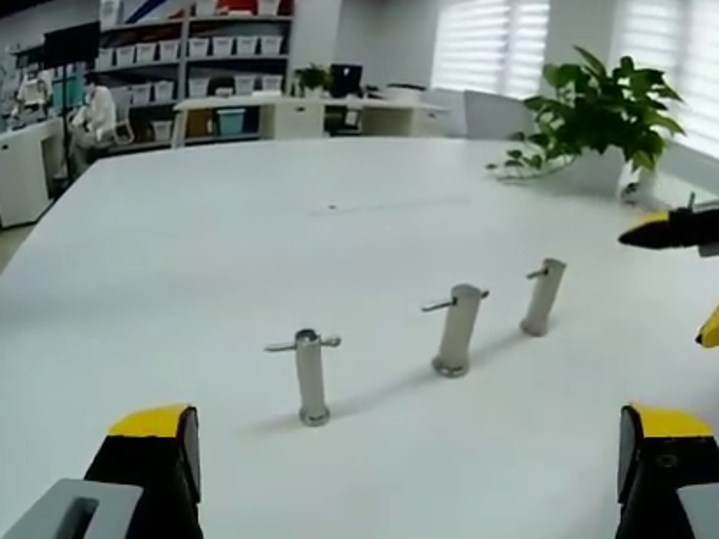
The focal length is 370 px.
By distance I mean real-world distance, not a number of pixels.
How distant is pixel column 612, row 179 from pixel column 274, row 14? Answer: around 15.9 feet
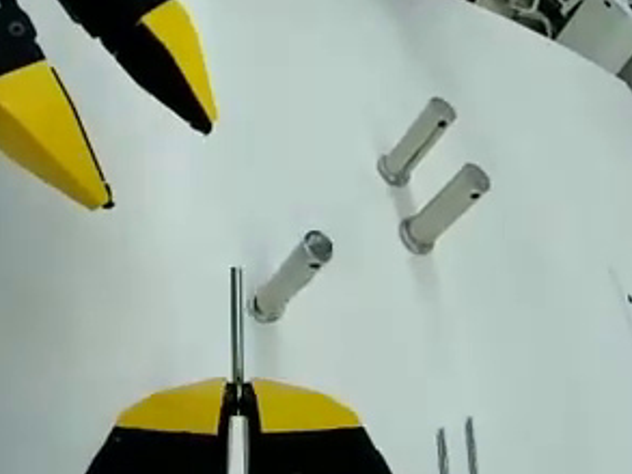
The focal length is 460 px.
How distant is pixel column 190, row 233 from pixel column 285, row 63? Answer: around 0.6 feet
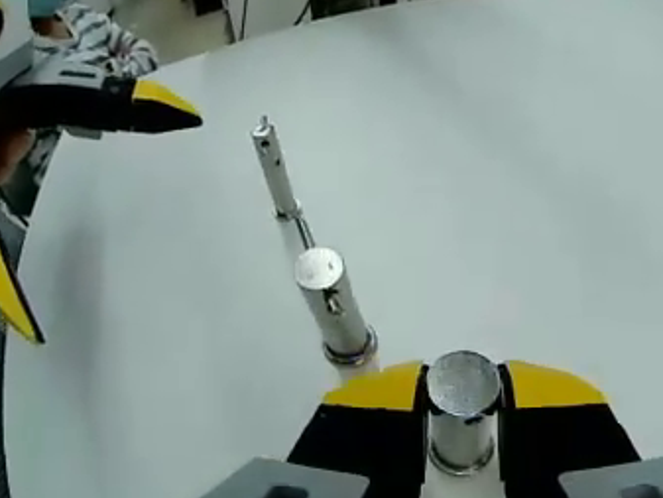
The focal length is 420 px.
How distant is pixel column 374, row 371 from pixel column 616, row 294? Answer: around 0.4 feet
